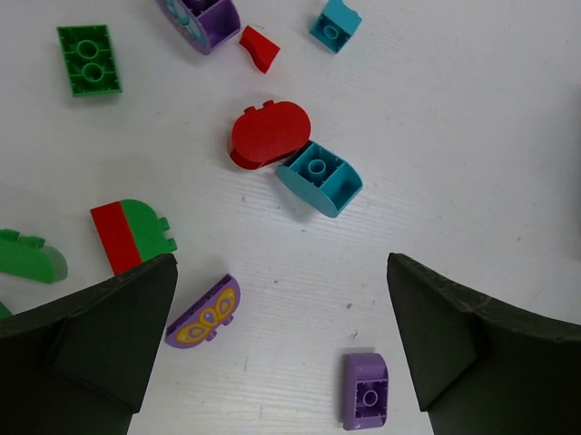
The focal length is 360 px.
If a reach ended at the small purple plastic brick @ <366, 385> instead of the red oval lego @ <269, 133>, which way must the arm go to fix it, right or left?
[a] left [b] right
a
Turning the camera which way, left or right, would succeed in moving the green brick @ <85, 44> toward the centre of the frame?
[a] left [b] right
a
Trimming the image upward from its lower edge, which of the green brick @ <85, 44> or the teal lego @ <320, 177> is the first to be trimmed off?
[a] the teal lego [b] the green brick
a
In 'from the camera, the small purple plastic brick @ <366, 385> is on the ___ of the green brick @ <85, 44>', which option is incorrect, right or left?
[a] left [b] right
a
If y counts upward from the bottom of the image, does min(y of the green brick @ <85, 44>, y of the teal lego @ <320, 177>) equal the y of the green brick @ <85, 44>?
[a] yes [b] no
b
